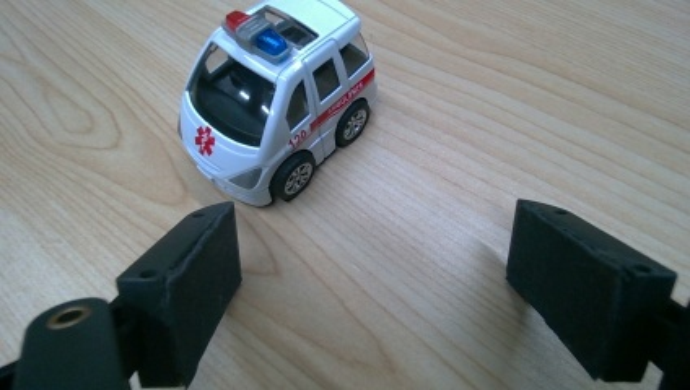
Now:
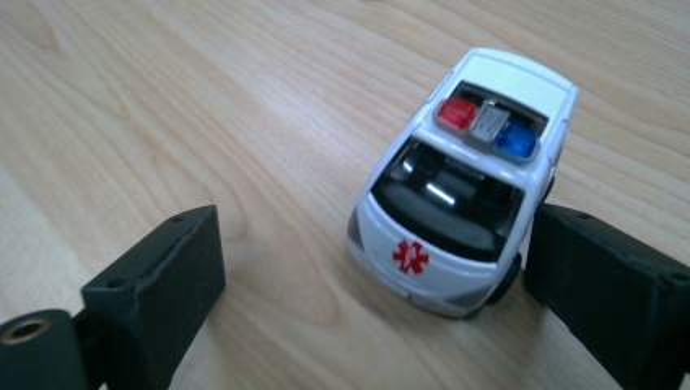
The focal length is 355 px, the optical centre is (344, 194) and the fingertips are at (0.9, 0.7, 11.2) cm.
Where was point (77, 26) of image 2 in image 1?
out of view
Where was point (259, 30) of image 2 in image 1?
out of view
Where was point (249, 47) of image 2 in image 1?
[142, 7]
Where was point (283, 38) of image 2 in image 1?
out of view
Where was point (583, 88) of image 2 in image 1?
[423, 24]
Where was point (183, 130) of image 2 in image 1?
[74, 71]
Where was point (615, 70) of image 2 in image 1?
[455, 11]
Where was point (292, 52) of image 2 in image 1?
[179, 9]
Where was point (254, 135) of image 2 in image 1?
[137, 72]
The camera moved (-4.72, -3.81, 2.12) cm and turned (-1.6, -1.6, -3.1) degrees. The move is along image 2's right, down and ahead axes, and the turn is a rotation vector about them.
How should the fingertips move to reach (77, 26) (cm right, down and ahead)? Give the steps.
Same point in image 1: out of view, so can't triangulate
Depth by eye ≈ 15.1 cm
Right of the camera ≈ -11.5 cm
Down from the camera ≈ -7.2 cm
From the fingertips = (right, down, depth) - fingertips = (-11.5, -7.2, 15.1) - (0.9, 0.7, 11.2) = (-12.4, -7.9, 3.9) cm
Between the fingers? no
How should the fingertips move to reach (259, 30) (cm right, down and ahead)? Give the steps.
Same point in image 1: out of view, so can't triangulate
Depth by eye ≈ 15.0 cm
Right of the camera = (x - centre x) · depth / focal length = (259 - 344) · 15.0 / 355 = -3.6 cm
Down from the camera = (y - centre y) · depth / focal length = (30 - 194) · 15.0 / 355 = -6.9 cm
From the fingertips = (right, down, depth) - fingertips = (-3.6, -6.9, 15.0) - (0.9, 0.7, 11.2) = (-4.5, -7.6, 3.8) cm
Between the fingers? no
